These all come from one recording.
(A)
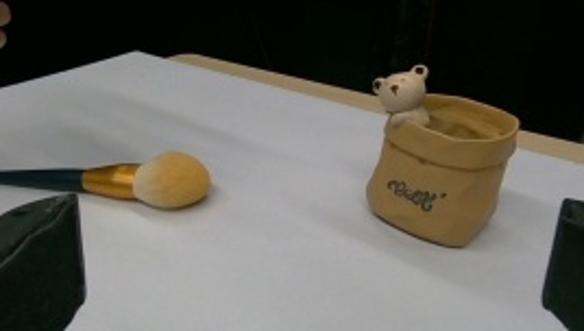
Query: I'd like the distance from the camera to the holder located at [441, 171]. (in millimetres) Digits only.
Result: 284
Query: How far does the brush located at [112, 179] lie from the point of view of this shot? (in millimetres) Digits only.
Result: 343
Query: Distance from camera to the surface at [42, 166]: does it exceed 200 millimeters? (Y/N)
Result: Y
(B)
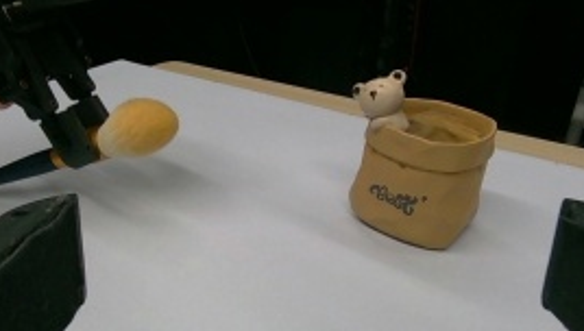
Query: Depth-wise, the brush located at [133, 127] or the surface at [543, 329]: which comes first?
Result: surface at [543, 329]
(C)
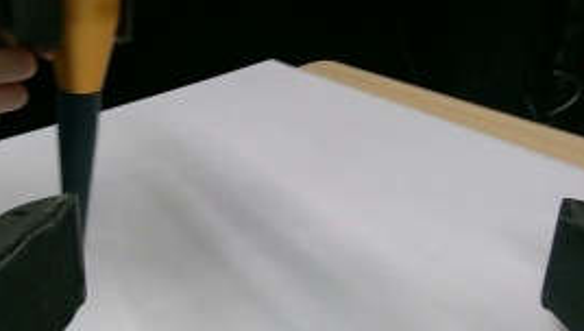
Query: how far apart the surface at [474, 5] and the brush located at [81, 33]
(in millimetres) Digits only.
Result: 1349
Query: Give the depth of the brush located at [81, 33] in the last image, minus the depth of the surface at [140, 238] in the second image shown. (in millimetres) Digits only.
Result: -149
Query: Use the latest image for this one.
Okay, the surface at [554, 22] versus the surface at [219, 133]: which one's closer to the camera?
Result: surface at [219, 133]
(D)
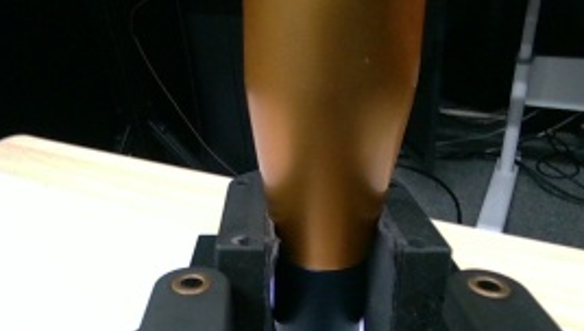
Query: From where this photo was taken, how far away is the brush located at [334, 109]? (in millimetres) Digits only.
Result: 69
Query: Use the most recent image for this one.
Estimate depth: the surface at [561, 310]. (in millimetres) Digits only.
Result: 286
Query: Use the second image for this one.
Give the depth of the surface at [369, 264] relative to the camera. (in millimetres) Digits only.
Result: 295
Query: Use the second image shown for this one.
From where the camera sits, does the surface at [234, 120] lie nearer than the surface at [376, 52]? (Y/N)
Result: Y
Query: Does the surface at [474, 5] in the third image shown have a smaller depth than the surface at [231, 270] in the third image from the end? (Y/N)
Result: N
